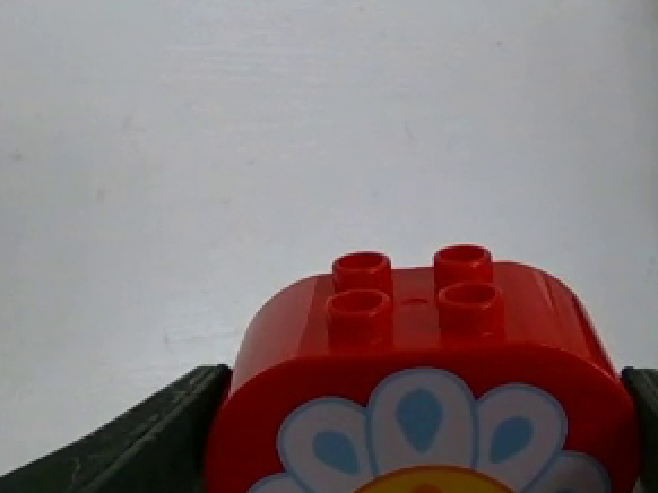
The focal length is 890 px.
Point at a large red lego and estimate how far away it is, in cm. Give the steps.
Position in the image: (423, 419)
Edges: (213, 427), (628, 393)
Apparent size = √((628 - 213)² + (427 - 393)²) = 416 px
Real size ≈ 5.7 cm
Distance = focal length · real size / apparent size = 890 · 5.7 / 416 = 12.2 cm
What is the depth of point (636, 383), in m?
0.134
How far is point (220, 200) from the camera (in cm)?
37.9
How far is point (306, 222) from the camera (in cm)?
39.2
